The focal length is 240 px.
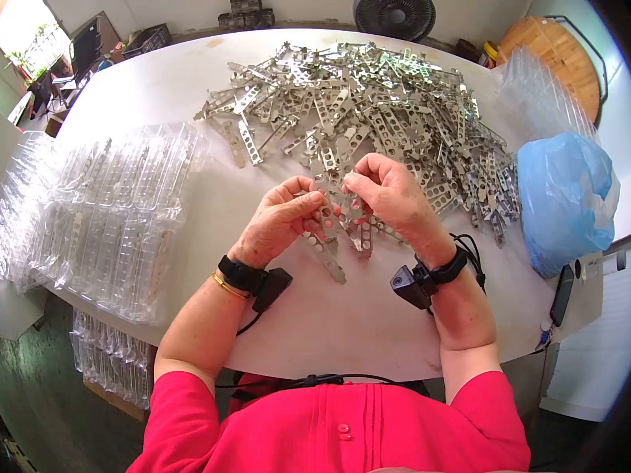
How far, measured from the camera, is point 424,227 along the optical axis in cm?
24.8

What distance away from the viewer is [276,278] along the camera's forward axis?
334 millimetres

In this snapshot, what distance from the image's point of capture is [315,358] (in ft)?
1.125

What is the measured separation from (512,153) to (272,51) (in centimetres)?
67.3

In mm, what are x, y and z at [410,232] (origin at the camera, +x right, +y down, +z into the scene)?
(106, -3, 256)

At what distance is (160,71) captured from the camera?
52.7 centimetres

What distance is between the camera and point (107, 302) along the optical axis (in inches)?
11.17

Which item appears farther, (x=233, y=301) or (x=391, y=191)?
(x=233, y=301)

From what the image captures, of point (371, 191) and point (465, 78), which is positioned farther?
point (465, 78)

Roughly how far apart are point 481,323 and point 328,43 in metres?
0.711

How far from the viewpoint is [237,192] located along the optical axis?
40.3 centimetres

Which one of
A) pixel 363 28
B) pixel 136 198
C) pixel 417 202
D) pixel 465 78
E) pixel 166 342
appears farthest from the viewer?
pixel 363 28

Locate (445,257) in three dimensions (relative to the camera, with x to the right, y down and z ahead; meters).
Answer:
(0.154, 0.026, 0.256)

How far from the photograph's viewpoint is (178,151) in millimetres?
351

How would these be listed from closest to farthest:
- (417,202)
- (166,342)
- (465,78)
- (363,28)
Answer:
(417,202) < (166,342) < (465,78) < (363,28)

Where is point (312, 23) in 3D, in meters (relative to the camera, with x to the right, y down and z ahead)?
(0.037, -1.784, 1.457)

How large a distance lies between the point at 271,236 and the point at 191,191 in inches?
8.07

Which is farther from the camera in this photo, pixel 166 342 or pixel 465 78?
pixel 465 78

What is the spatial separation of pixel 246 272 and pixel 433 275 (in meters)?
0.241

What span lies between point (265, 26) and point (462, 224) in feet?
6.986

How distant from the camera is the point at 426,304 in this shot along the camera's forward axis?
11.48 inches

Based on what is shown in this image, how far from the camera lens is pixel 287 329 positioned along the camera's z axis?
0.352m

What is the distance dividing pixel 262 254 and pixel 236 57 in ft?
1.791
